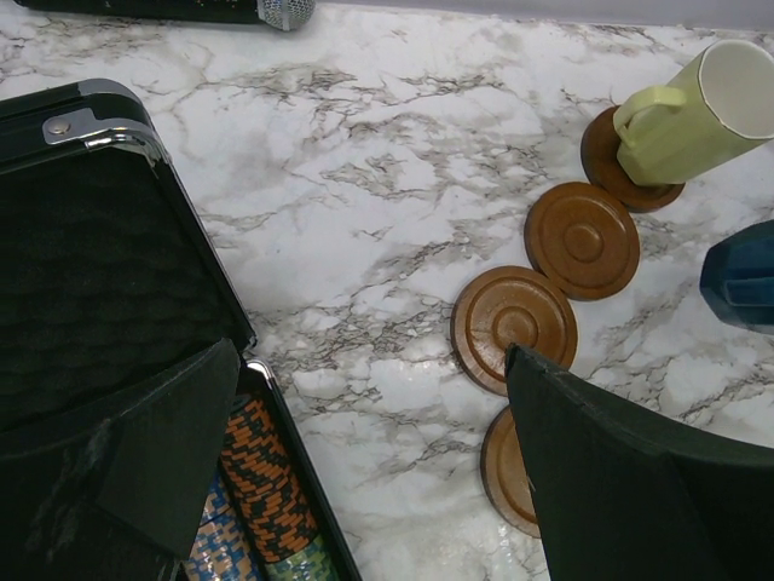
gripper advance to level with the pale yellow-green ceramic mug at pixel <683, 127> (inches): 9.8
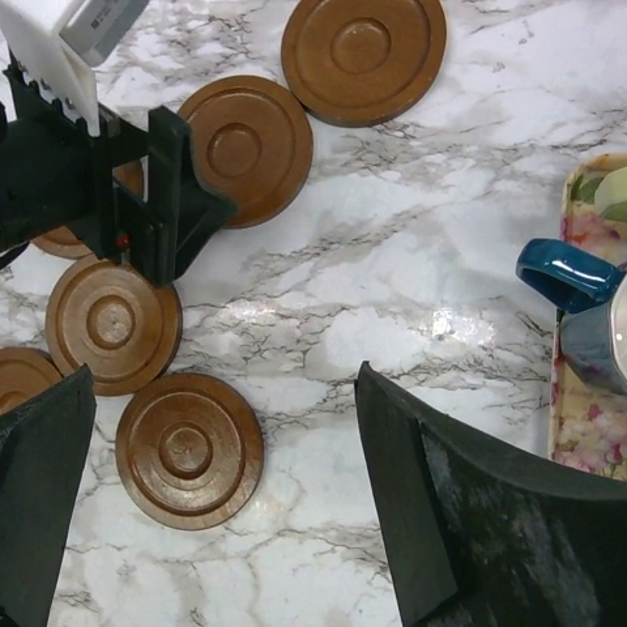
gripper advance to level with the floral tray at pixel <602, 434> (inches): 2.3
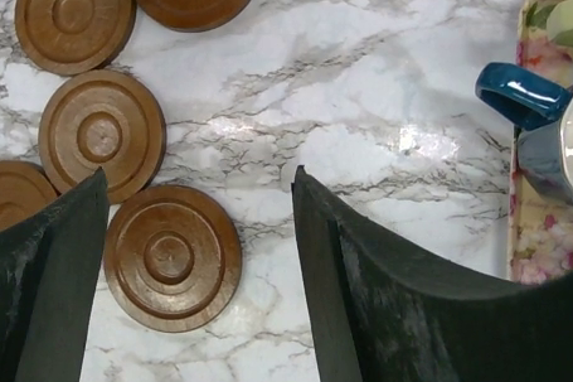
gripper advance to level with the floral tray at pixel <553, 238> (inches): 2.4
